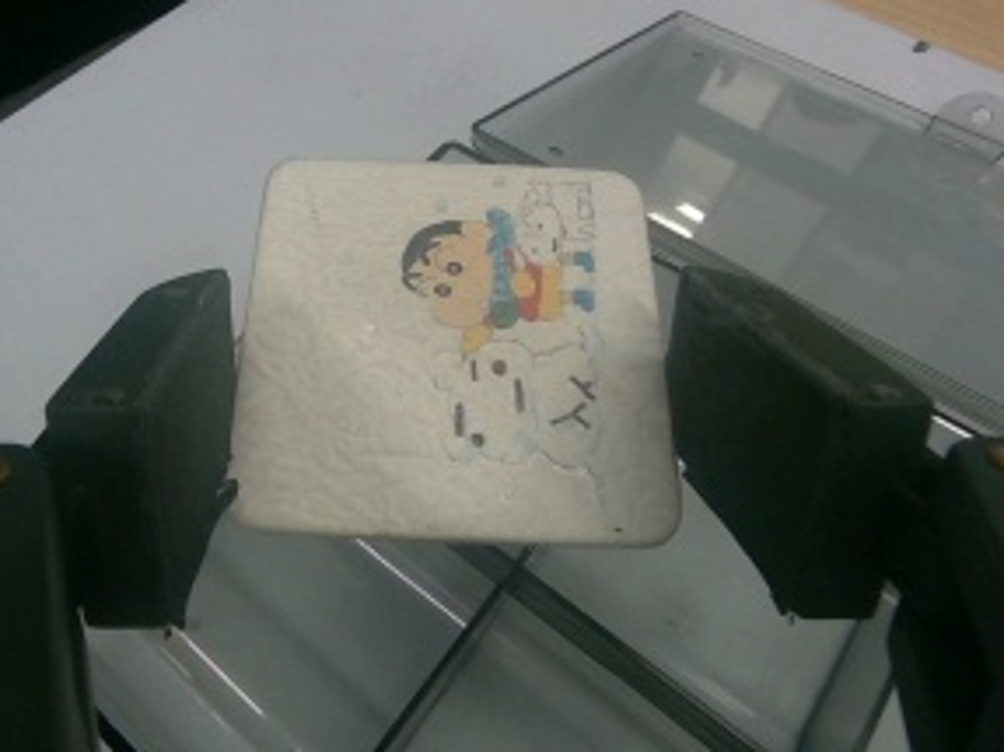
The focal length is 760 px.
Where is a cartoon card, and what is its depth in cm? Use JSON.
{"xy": [453, 400], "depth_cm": 9.1}
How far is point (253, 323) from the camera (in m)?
0.10
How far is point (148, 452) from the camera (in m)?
0.07
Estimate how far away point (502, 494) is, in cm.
8.6
